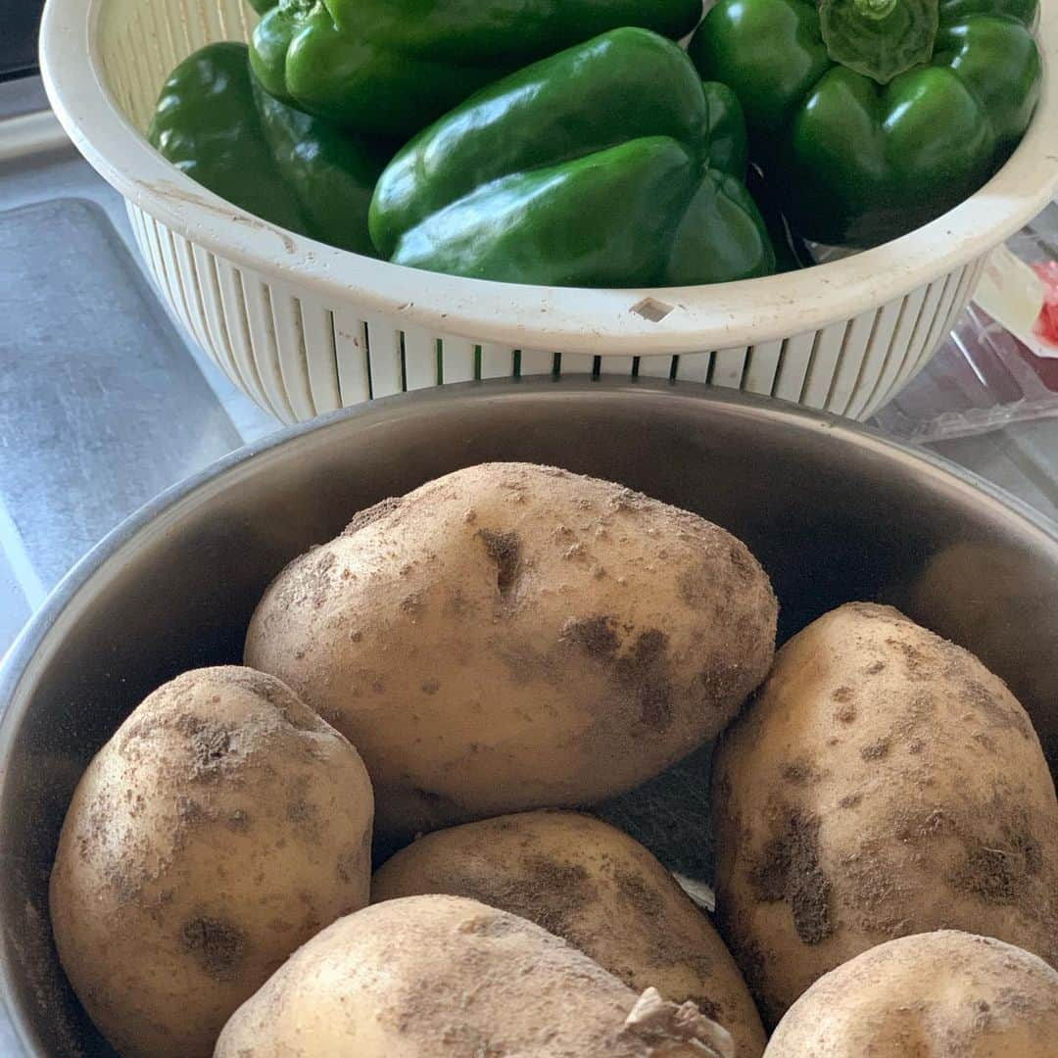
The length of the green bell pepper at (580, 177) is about 3.8 inches.
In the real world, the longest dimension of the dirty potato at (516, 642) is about 4.4 inches.
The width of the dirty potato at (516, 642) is 2.9 inches.
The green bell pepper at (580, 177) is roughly 2.4 inches across.
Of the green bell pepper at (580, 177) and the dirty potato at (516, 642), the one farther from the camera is the green bell pepper.
